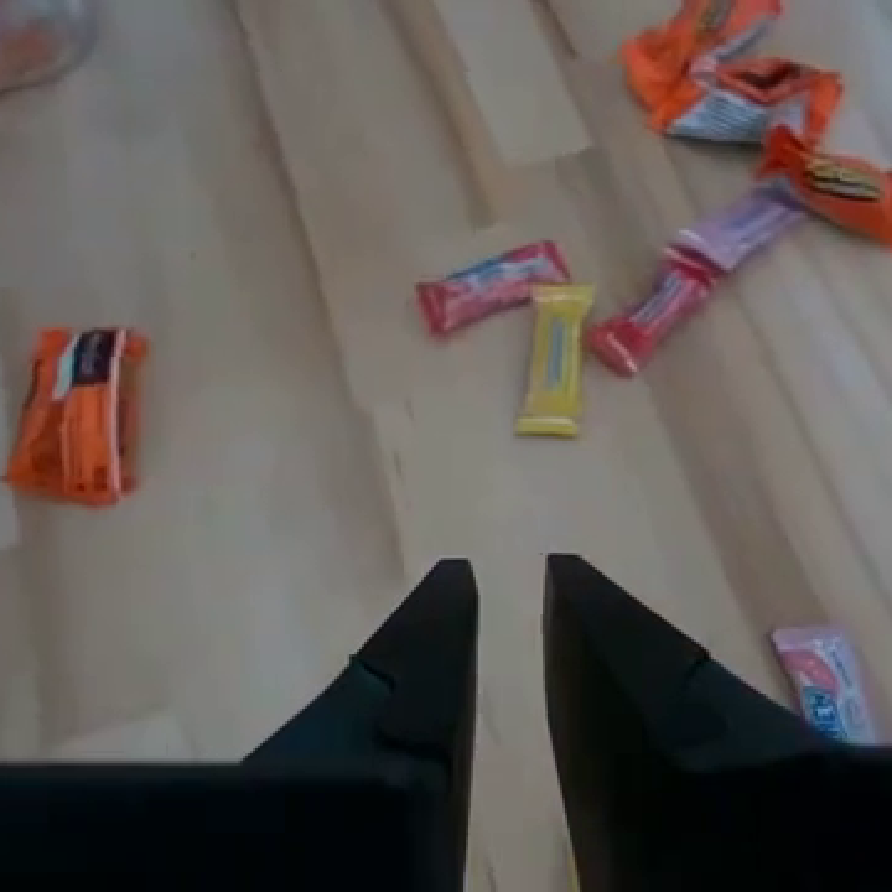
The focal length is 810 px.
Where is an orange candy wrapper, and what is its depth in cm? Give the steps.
Position in the image: (75, 449)
Opposite edges: (67, 500), (82, 332)
Size in the image = sqrt((82 - 67)**2 + (500 - 332)**2) = 169 px
Actual size ~ 6.7 cm
Distance from the camera = focal length * actual size / size in the image = 810 * 6.7 / 169 = 32.1 cm
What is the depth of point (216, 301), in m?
0.341
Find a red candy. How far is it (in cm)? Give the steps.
Position in the image: (484, 288)
Opposite edges: (425, 312), (564, 260)
Size in the image = sqrt((564 - 425)**2 + (312 - 260)**2) = 148 px
Actual size ~ 6.2 cm
Distance from the camera = focal length * actual size / size in the image = 810 * 6.2 / 148 = 33.9 cm
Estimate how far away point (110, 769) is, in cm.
3.6
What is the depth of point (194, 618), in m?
0.295
